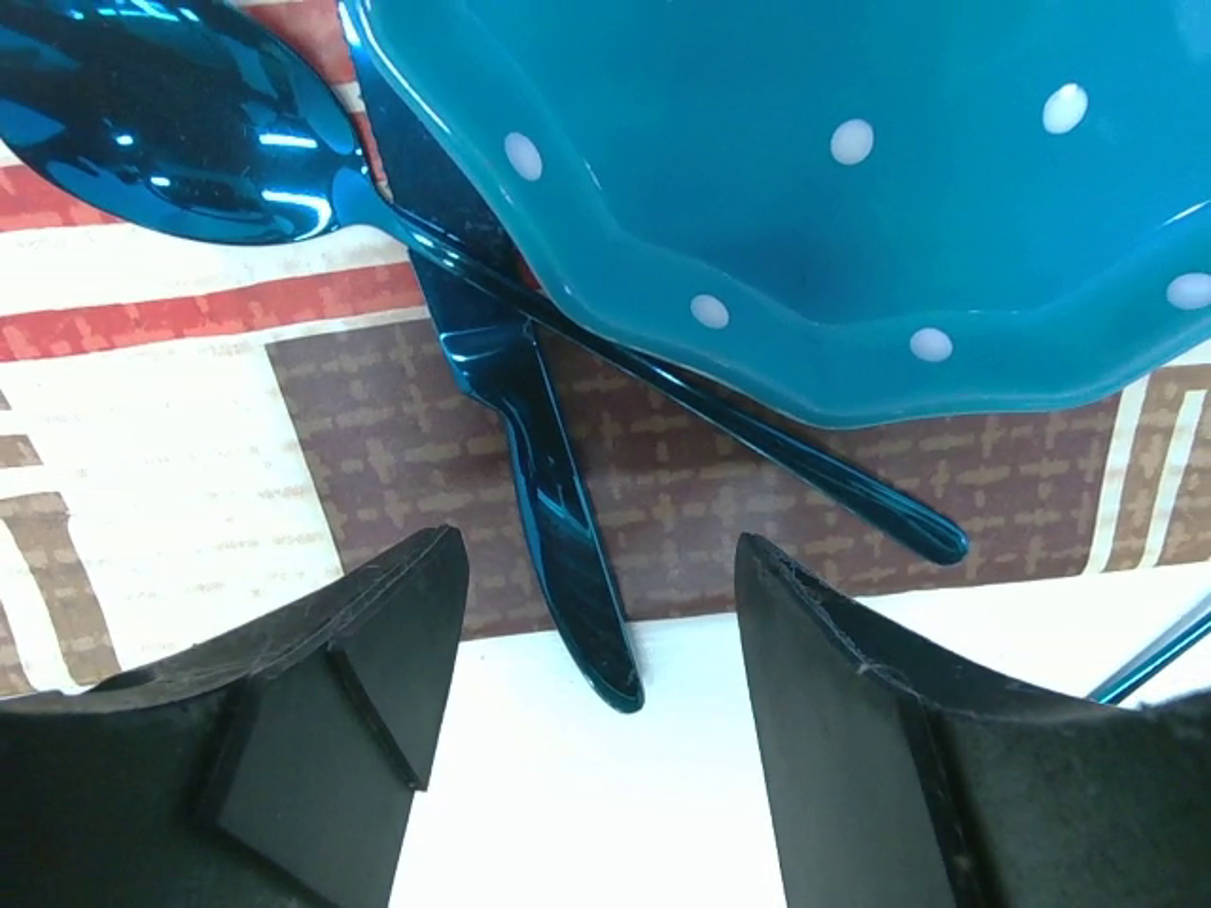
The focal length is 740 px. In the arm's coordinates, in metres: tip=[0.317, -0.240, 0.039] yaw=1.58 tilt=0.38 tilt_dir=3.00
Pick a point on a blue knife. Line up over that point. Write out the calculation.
Blue knife: at (559, 511)
Spot straight below the gripper: (589, 484)
Error right in the picture ≈ -0.007 m
Error up in the picture ≈ -0.007 m
Picture right, in the arm's axes = (cos(yaw), sin(yaw)) = (cos(1.58), sin(1.58)) = (-0.009, 1.000)
Picture up, in the arm's axes = (-sin(yaw), cos(yaw)) = (-1.000, -0.009)
Move = error right * picture right + error up * picture up = -0.007 * (-0.009, 1.000) + (-0.007) * (-1.000, -0.009) = (0.007, -0.007) m
Goal = tip + move = (0.317, -0.240) + (0.007, -0.007) = (0.324, -0.247) m
Distance to move = sqrt(0.007^2 + (-0.007)^2) = 0.010 m
Lined up already (within 0.02 m)? 0.010 < 0.02, so yes
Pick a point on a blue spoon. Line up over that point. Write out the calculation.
Blue spoon: at (171, 133)
Spot straight below the gripper: (589, 484)
Error right in the picture ≈ -0.068 m
Error up in the picture ≈ 0.076 m
Picture right, in the arm's axes = (cos(yaw), sin(yaw)) = (cos(1.58), sin(1.58)) = (-0.009, 1.000)
Picture up, in the arm's axes = (-sin(yaw), cos(yaw)) = (-1.000, -0.009)
Move = error right * picture right + error up * picture up = -0.068 * (-0.009, 1.000) + 0.076 * (-1.000, -0.009) = (-0.075, -0.069) m
Goal = tip + move = (0.317, -0.240) + (-0.075, -0.069) = (0.242, -0.309) m
Distance to move = sqrt((-0.075)^2 + (-0.069)^2) = 0.102 m
Lined up already (within 0.02 m)? 0.102 >= 0.02, so no
